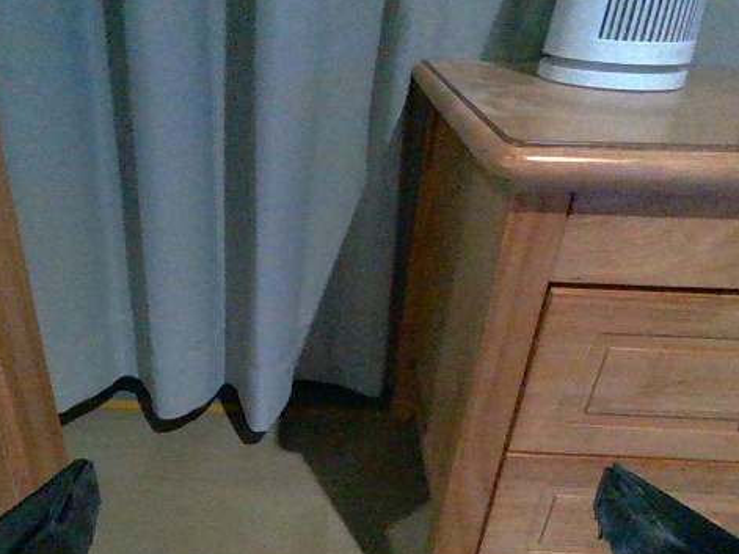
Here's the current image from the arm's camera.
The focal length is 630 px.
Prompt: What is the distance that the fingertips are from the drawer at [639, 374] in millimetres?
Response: The drawer at [639, 374] is located 427 mm from the end effector's fingertips.

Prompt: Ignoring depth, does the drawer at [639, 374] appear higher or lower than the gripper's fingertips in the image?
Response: In the image, the drawer at [639, 374] appears higher than the gripper's fingertips.

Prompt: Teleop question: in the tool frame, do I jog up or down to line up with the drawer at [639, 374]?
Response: To aim directly at the drawer at [639, 374], the end effector must shift, in its own frame, down.

